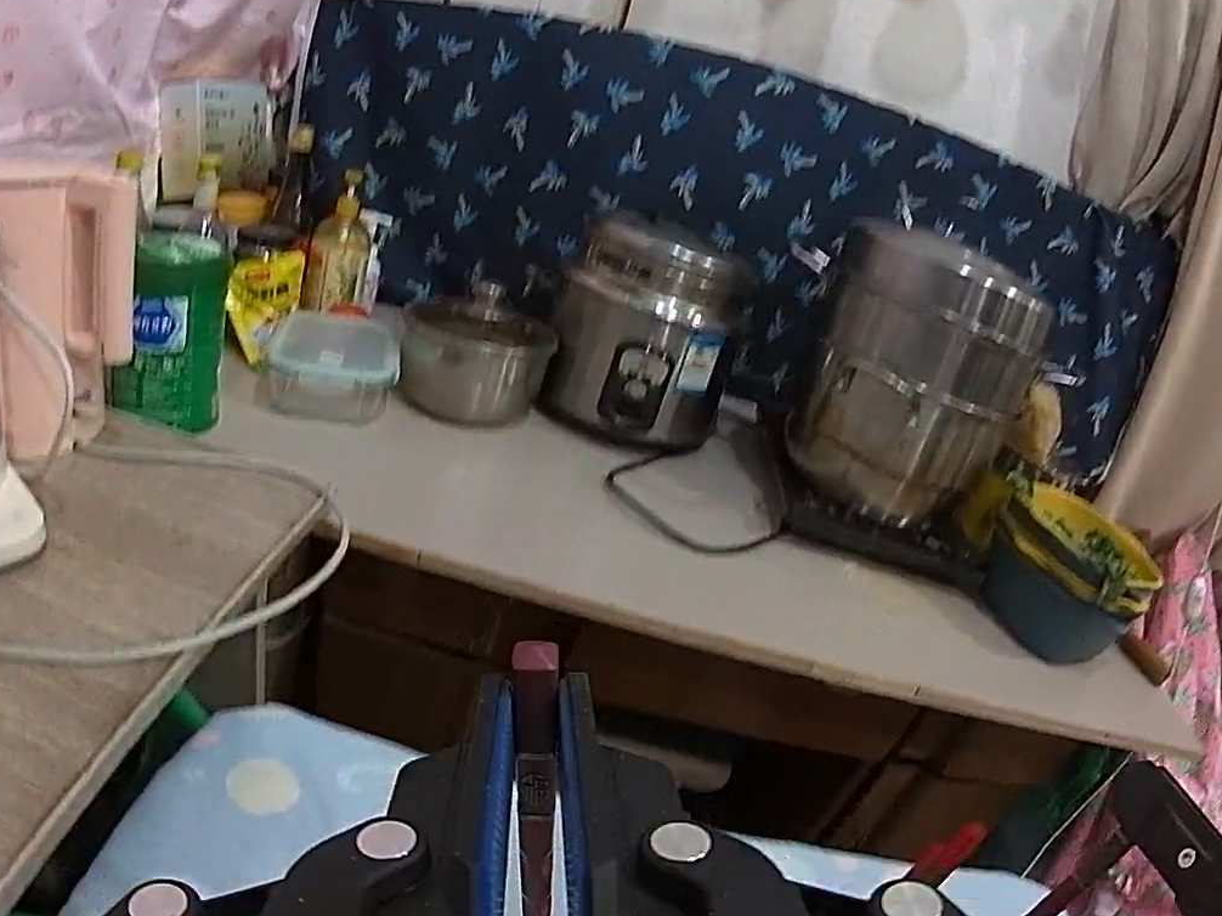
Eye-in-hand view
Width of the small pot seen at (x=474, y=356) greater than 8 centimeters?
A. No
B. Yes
B
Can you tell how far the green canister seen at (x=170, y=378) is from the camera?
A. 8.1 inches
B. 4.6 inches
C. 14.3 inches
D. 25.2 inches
D
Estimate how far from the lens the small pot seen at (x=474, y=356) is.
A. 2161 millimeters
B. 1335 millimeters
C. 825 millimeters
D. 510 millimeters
C
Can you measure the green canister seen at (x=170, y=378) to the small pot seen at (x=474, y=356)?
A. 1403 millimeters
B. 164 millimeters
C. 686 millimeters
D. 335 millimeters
D
